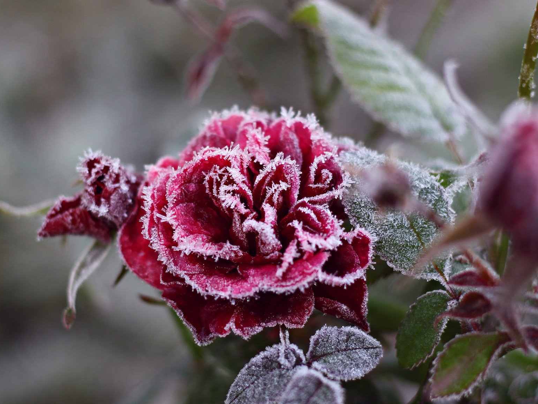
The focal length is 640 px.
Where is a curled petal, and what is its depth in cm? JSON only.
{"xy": [238, 312], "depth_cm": 12.0}
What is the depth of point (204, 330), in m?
0.12
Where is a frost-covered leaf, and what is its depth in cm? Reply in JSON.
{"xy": [398, 223], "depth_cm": 12.8}
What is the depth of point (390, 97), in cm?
16.6
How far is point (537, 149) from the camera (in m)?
0.09
